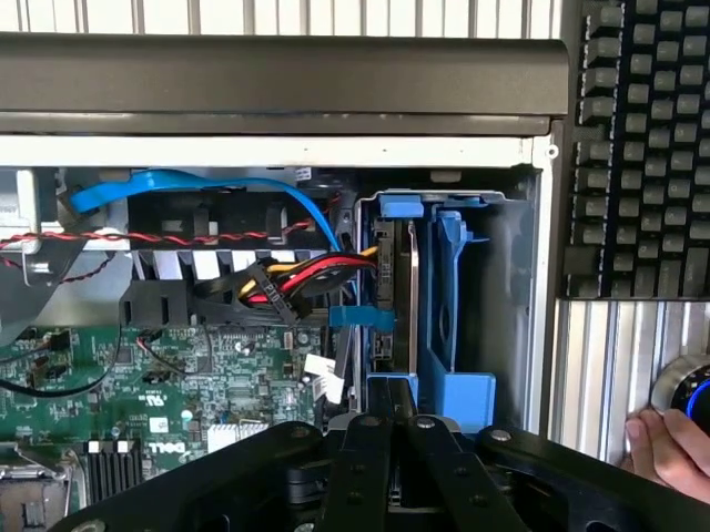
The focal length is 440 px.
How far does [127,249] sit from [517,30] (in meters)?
0.31

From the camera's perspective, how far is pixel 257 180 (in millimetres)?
189

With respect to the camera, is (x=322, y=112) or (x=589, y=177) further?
(x=589, y=177)

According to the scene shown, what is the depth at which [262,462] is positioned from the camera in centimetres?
9.1

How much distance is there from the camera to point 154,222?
0.23 metres

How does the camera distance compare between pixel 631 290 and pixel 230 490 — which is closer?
pixel 230 490

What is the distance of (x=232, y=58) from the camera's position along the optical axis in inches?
5.99

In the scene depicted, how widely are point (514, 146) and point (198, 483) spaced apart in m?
0.14

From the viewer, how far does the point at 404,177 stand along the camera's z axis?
179 millimetres

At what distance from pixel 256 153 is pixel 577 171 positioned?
24.7 cm

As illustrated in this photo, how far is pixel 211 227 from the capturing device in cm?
22.5

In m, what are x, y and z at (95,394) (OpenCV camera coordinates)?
(-0.193, 0.092, 0.322)

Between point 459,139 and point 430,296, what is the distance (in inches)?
3.22

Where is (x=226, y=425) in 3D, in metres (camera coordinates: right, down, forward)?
(-0.096, 0.116, 0.325)

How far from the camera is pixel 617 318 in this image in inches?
13.84

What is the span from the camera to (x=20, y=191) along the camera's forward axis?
163 mm

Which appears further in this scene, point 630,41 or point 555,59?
point 630,41
